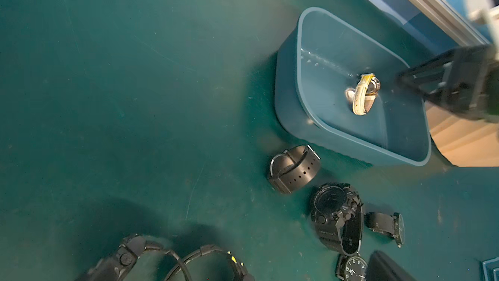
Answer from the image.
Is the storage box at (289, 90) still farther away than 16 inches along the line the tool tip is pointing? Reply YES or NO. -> NO.
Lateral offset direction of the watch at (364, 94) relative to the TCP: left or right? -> Right.
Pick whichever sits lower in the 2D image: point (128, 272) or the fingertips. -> Point (128, 272).
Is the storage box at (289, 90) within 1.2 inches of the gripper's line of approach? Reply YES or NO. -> NO.
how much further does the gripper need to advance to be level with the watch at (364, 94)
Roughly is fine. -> 11 inches.
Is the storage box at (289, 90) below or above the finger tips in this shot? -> Above.
